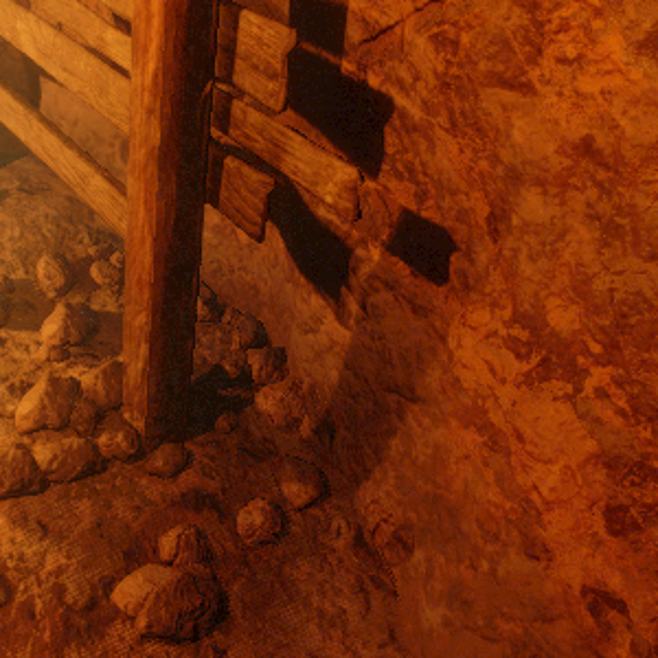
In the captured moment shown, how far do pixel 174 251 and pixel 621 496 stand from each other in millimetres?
1591

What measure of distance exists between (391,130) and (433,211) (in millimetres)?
334

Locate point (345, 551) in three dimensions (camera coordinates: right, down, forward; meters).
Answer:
(0.04, 0.92, 3.06)

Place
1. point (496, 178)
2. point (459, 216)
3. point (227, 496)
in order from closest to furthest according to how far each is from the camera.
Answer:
point (496, 178) < point (459, 216) < point (227, 496)

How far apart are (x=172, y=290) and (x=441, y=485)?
1.24 metres

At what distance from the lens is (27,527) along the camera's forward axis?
2.77 m

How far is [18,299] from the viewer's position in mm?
3916

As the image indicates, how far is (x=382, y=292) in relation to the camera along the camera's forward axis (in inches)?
114

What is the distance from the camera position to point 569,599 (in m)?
2.23

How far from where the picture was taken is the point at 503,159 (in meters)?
2.25

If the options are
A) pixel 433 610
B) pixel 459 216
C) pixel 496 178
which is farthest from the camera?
pixel 433 610

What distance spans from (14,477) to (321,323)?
151 centimetres

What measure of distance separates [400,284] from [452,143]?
62 cm

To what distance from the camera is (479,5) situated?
2.05m

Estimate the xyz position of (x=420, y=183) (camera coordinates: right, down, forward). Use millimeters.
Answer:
(306, -528, 2585)

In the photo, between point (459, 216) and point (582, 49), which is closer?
point (582, 49)

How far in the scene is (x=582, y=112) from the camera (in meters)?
1.97

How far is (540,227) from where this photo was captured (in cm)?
224

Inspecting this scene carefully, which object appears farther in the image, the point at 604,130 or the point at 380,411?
the point at 380,411

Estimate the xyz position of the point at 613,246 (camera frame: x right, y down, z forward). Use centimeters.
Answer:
(73, -23, 203)

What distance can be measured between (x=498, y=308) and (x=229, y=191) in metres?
0.99

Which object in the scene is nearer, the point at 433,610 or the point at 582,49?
the point at 582,49

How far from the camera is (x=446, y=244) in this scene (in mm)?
2584
